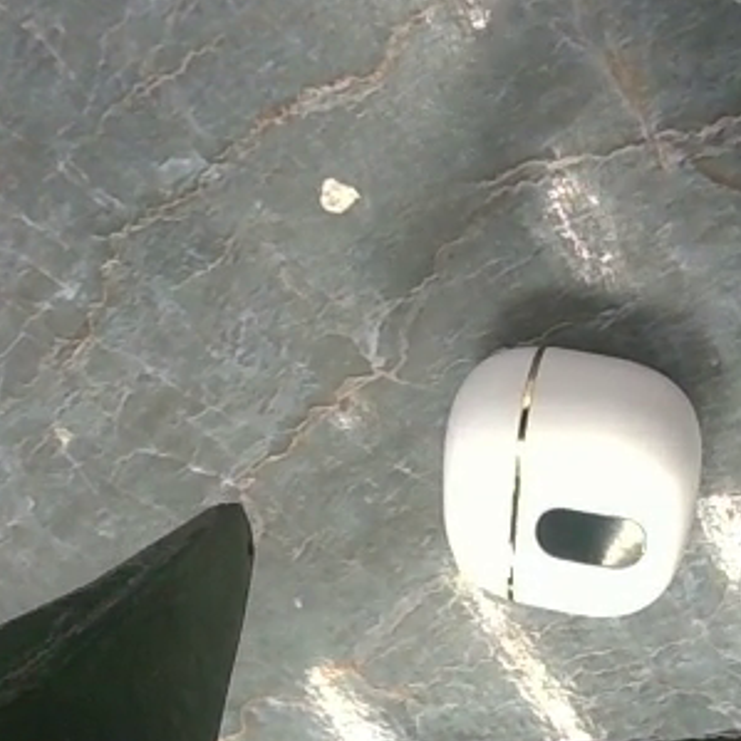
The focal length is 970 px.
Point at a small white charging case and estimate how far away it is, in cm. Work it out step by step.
Position in the image: (571, 462)
Endpoints: (444, 457), (692, 505)
Size in pixels = sqrt((692 - 444)^2 + (505 - 457)^2) = 253 px
True size ≈ 4.3 cm
Distance from the camera = focal length * true size / size in pixels = 970 * 4.3 / 253 = 16.5 cm
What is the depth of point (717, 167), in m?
0.148
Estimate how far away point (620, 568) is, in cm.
16.9
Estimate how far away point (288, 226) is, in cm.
17.2
